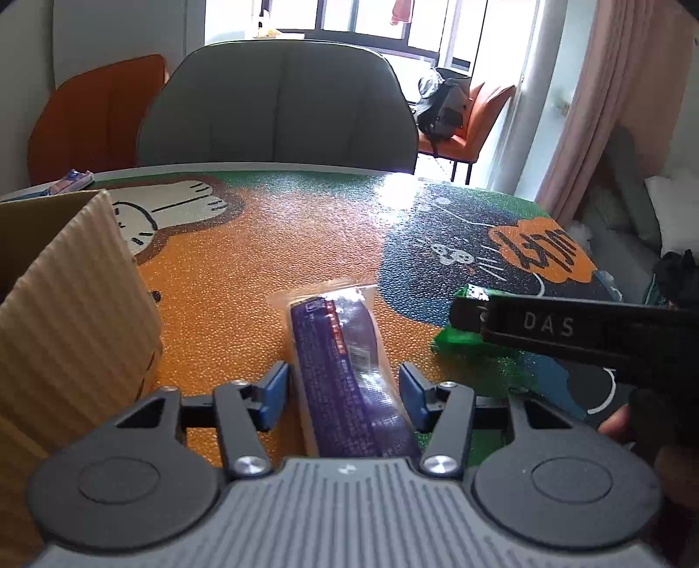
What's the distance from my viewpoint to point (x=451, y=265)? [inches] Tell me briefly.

10.2 inches.

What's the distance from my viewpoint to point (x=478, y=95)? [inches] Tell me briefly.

60.7 inches.

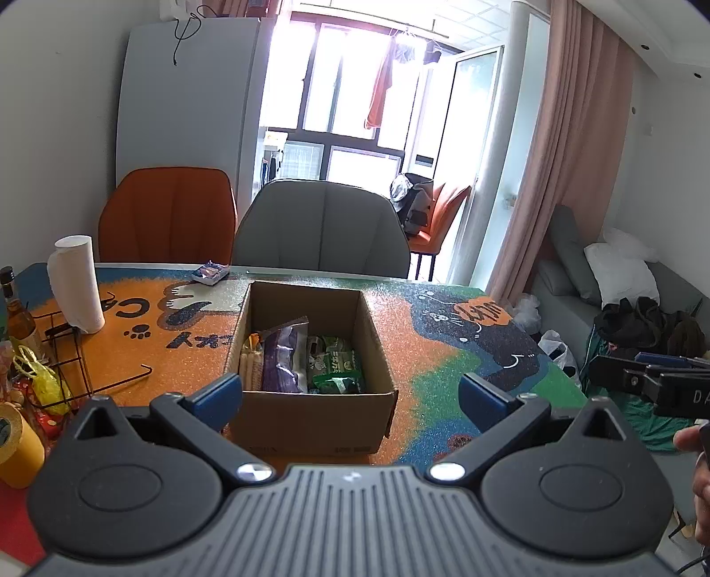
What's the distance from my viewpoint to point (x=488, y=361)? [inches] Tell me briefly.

21.2 inches.

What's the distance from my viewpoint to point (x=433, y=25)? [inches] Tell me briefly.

84.3 inches.

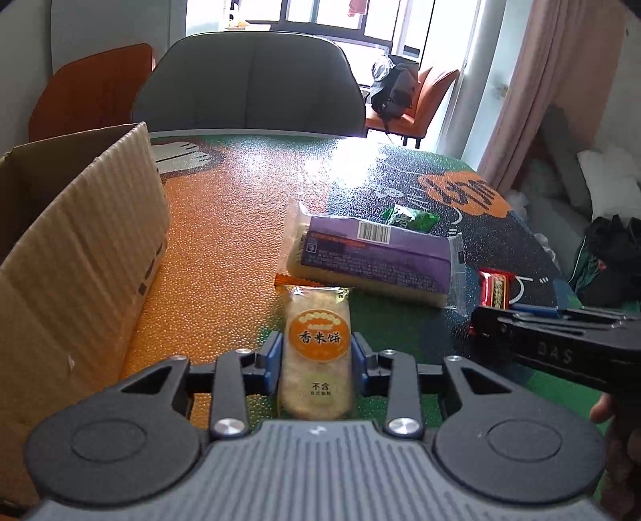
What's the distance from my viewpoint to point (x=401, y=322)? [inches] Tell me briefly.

7.6 inches.

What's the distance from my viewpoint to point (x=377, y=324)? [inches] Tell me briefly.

7.5 inches.

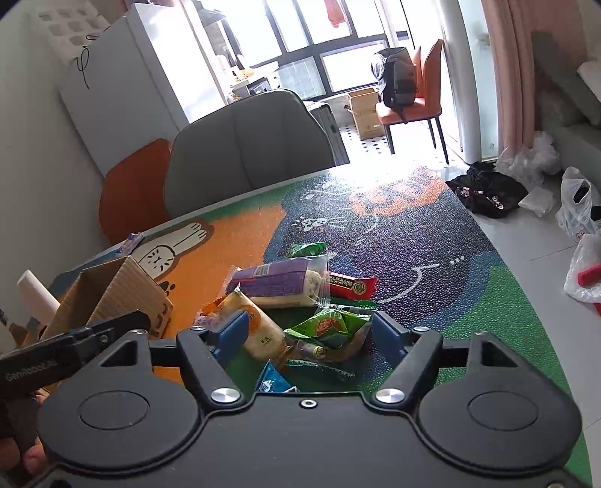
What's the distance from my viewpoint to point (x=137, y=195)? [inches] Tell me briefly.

35.9 inches.

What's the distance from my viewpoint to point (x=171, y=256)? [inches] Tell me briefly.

18.5 inches.

